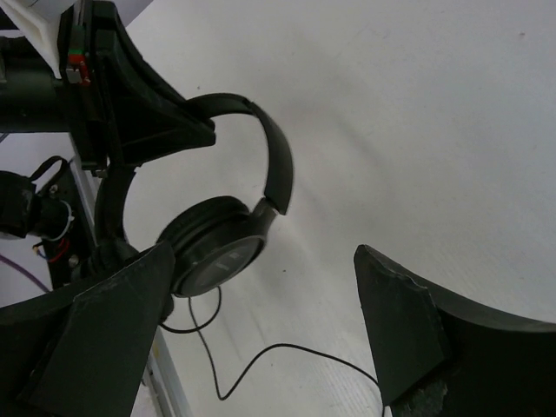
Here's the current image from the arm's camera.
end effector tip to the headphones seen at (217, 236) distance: 0.057 m
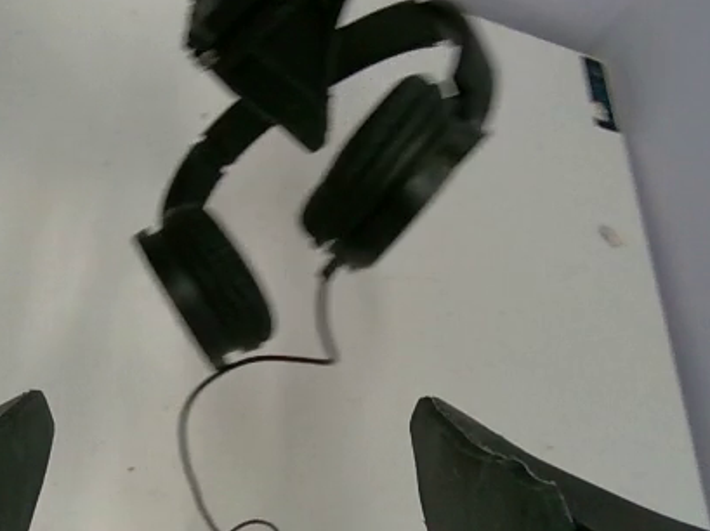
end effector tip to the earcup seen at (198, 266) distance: 0.130 m
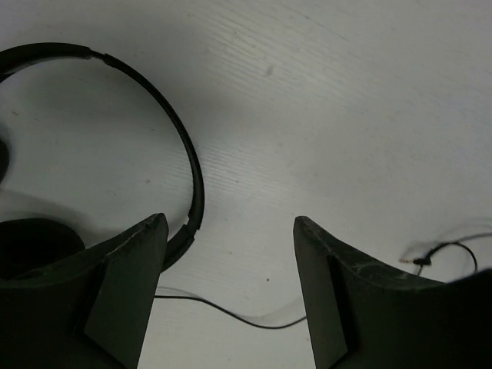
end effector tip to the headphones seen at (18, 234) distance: 0.145 m
